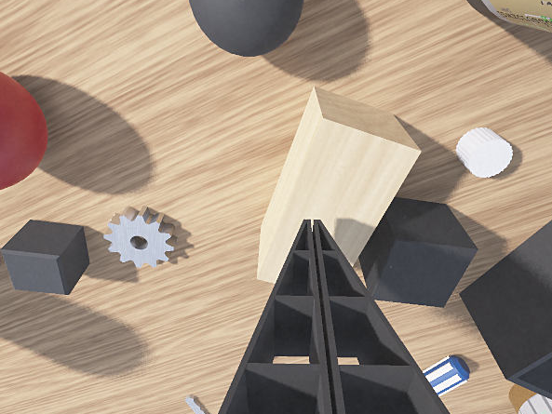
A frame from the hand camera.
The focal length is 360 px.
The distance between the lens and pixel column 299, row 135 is 16.4 centimeters.
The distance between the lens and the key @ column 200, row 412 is 31.0 centimeters.
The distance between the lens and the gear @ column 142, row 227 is 19.5 centimeters.
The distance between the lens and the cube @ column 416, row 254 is 16.3 centimeters.
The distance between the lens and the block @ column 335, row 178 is 13.9 centimeters.
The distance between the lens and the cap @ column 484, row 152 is 16.2 centimeters.
